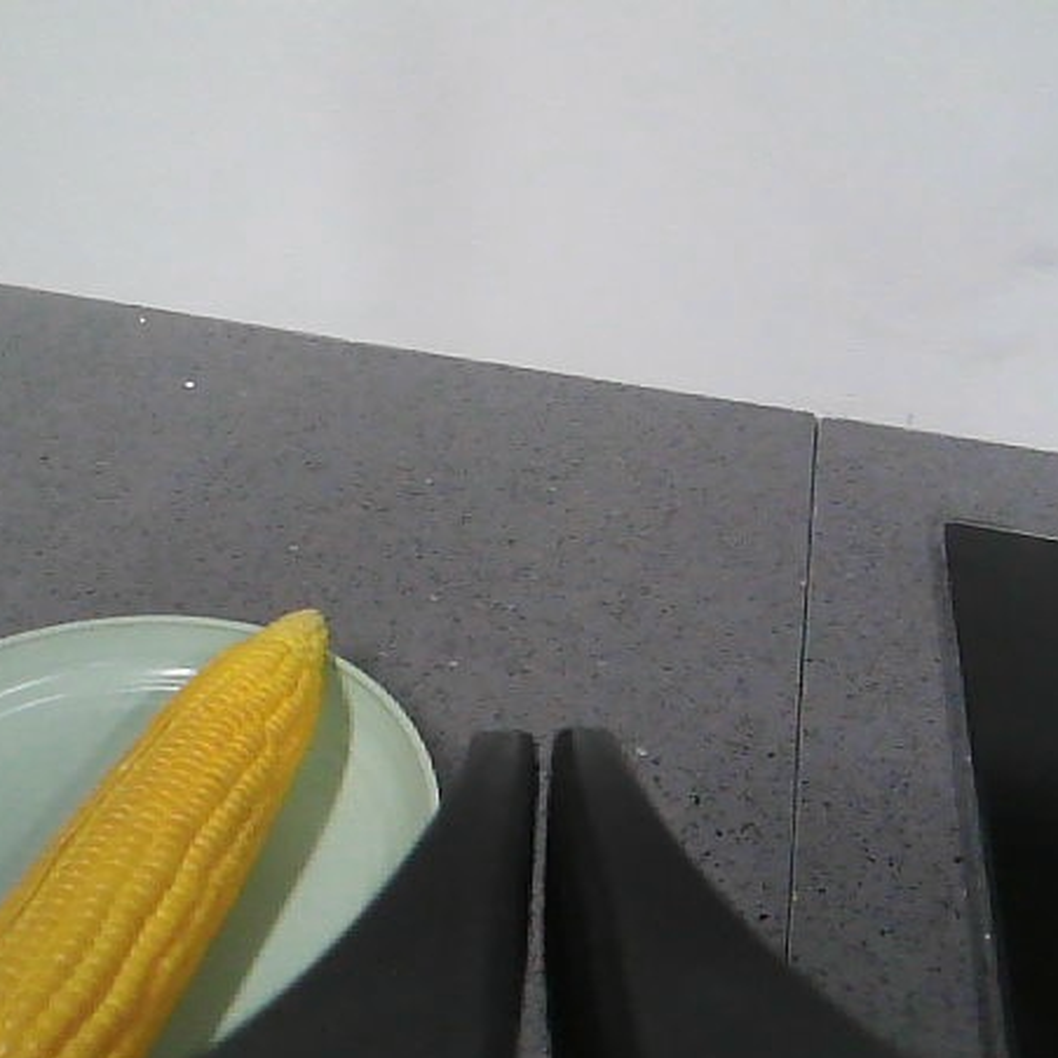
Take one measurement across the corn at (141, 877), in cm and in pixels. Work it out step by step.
True size ≈ 4.7 cm
Opposite edges: (65, 825), (216, 929)
Size in the image = sqrt((216 - 65)^2 + (929 - 825)^2) = 183 px
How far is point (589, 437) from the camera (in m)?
0.600
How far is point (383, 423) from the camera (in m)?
0.600
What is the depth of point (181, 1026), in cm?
30.1
